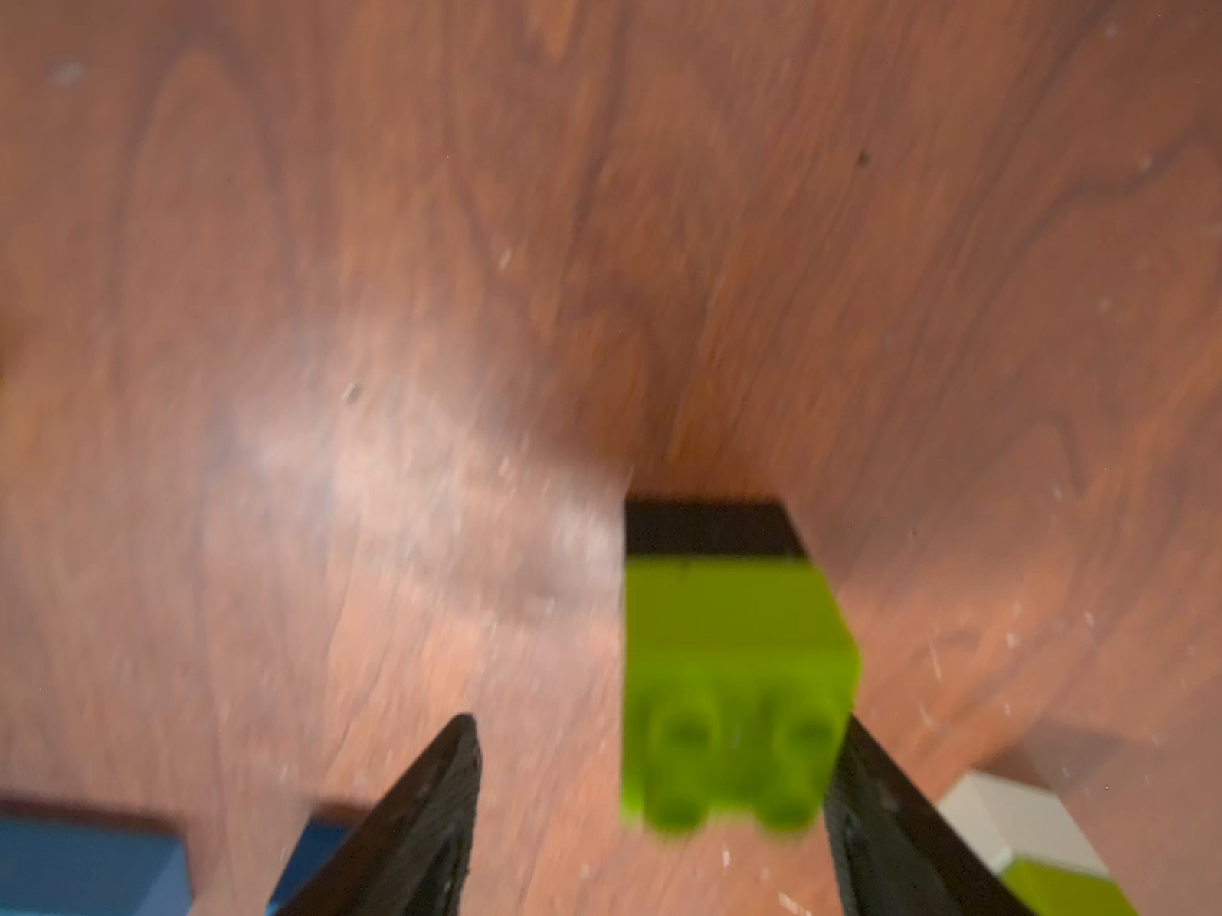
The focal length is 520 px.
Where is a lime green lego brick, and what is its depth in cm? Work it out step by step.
Position in the image: (744, 655)
Edges: (625, 693), (853, 698)
Span in the image = sqrt((853 - 625)^2 + (698 - 693)^2) = 228 px
Real span: about 3.0 cm
Distance = focal length * real span / span in the image = 520 * 3.0 / 228 = 6.8 cm
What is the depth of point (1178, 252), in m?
0.086
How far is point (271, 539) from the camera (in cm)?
10.0
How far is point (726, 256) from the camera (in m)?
0.082
